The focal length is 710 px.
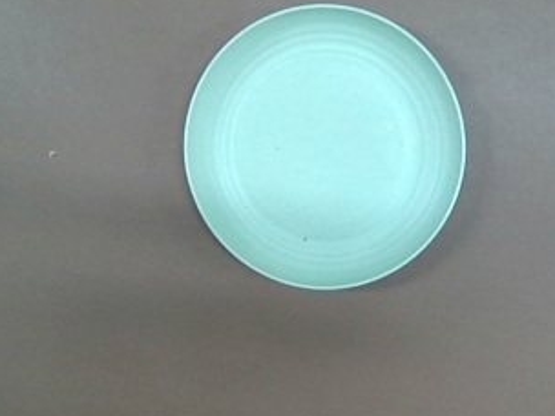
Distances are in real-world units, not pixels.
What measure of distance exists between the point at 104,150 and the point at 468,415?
38.5 cm

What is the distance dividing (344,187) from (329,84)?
0.274 ft

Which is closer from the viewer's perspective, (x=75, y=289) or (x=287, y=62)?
(x=287, y=62)

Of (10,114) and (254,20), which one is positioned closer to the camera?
(254,20)

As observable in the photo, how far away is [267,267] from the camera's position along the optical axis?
590 millimetres

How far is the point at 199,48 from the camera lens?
0.603 meters

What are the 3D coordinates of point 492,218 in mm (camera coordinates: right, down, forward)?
(178, 8, 570)

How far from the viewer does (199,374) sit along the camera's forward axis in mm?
629

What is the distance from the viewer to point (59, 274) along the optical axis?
64.3 centimetres

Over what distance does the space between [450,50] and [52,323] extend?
41.6 centimetres

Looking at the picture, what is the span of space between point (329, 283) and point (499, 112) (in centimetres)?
19.7

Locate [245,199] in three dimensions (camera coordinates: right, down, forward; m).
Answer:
(-0.025, -0.006, 0.600)

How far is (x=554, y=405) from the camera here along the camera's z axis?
1.881ft

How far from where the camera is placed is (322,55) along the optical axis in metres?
0.579

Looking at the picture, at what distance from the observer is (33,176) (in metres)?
0.639

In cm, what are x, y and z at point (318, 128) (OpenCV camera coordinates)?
(3.5, -6.4, 58.5)

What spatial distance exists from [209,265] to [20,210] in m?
0.170

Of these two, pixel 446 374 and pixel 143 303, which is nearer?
pixel 446 374

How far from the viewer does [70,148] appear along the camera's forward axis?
0.631 m

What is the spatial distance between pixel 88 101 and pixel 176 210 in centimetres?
11.6

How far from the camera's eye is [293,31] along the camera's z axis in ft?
1.887
